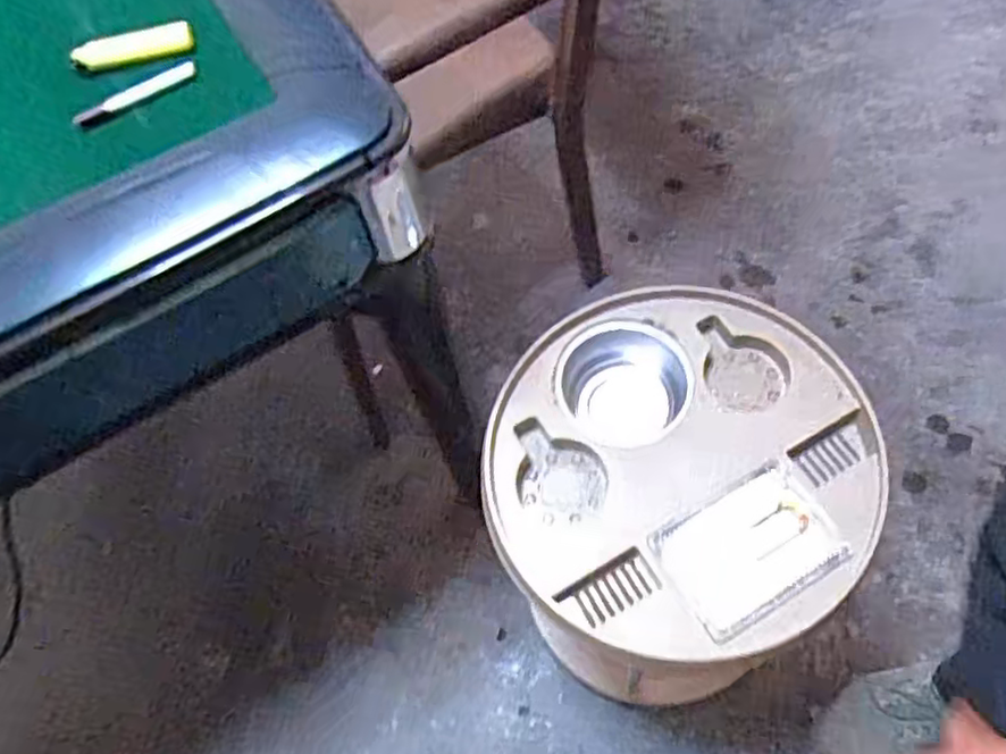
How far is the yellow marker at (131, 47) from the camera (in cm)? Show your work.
Opposite edges: (70, 62), (194, 35)
Actual span across the view ~ 8.8 cm
Span in pixels = sqrt((194 - 70)**2 + (62 - 35)**2) = 127 px
Focal length ~ 770 px
Distance from the camera = focal length * actual span / span in pixels = 770 * 8.8 / 127 = 53.4 cm
